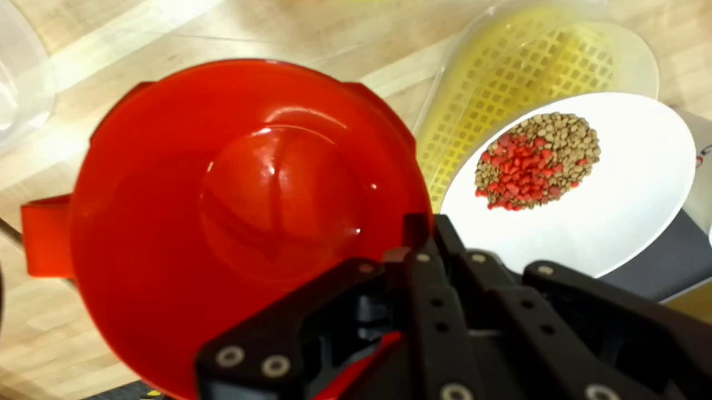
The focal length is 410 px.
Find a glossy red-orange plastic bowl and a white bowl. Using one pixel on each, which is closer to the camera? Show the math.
Glossy red-orange plastic bowl: pixel (251, 184), depth ≈ 21.0 cm
White bowl: pixel (587, 232), depth ≈ 34.4 cm
Comparison: 21.0 < 34.4
Closer to the camera: glossy red-orange plastic bowl
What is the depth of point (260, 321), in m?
0.10
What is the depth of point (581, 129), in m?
0.30
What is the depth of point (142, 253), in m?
0.18
